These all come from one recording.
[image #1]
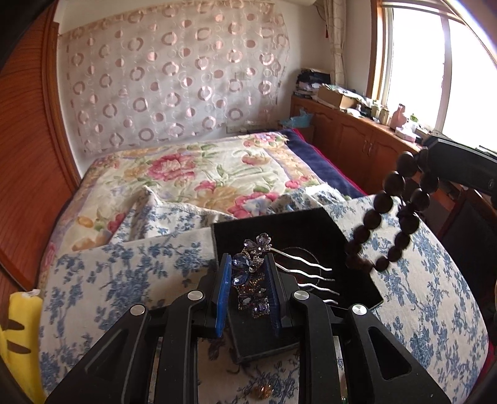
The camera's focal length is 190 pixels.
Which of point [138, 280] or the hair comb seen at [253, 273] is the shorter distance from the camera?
The hair comb seen at [253, 273].
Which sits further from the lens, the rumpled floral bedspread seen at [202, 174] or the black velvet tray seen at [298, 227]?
The rumpled floral bedspread.
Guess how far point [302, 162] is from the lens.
1.030 m.
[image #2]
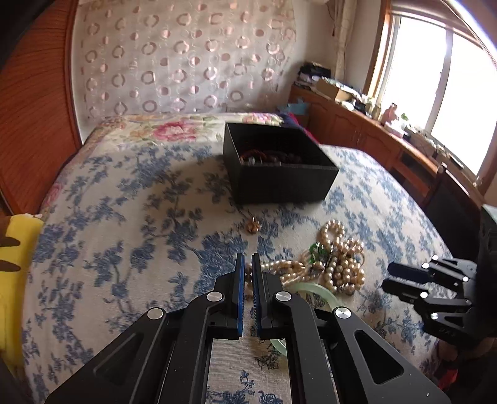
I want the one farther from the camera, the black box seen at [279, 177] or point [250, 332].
The black box seen at [279, 177].
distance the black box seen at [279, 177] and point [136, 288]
0.181 m.
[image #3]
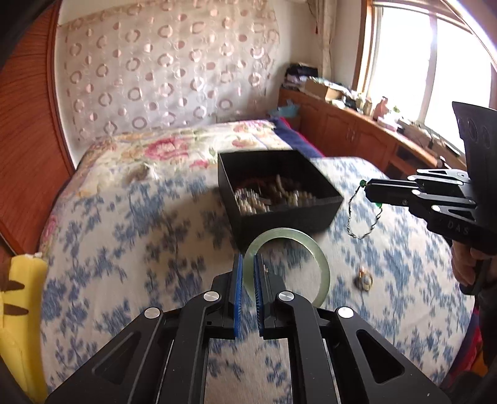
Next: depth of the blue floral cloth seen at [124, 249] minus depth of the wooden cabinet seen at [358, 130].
-1.022 m.
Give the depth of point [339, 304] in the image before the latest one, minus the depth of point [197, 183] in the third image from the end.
-0.677 m.
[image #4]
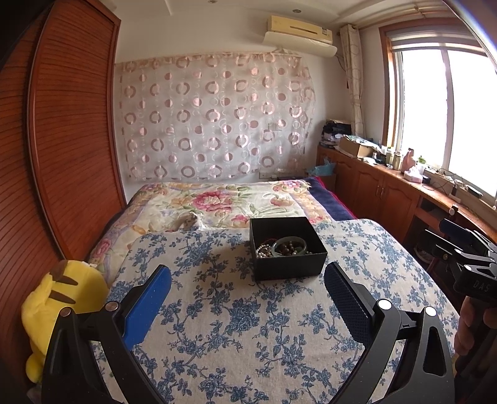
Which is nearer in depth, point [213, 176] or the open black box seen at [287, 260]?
The open black box seen at [287, 260].
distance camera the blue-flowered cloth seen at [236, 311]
0.270 m.
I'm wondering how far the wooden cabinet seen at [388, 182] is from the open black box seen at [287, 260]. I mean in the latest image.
1.440 m.
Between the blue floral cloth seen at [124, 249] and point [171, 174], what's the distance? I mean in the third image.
0.670 m.
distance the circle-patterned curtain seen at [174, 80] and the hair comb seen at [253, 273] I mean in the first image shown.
1.902 m.
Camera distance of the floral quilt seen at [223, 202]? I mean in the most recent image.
1.253 m.
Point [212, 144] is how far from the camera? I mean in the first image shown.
1.154 m.
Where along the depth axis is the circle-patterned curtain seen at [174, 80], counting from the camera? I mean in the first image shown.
1.373 m.
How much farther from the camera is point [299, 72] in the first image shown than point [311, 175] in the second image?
1.460 m.
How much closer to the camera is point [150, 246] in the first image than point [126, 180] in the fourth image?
1.740 m.
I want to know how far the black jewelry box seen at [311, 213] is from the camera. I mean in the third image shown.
0.202 m.
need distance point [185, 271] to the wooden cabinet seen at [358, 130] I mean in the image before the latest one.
1.542 m.
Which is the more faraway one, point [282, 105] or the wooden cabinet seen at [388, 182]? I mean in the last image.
Point [282, 105].
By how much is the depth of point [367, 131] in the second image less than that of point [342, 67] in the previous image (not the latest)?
0.240 m.
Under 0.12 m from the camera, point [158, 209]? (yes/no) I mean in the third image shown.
No.
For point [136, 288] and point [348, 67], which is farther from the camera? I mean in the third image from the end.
Point [348, 67].
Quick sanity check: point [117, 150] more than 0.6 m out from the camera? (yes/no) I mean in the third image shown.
Yes.
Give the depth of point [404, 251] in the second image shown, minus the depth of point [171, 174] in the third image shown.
-0.588 m.
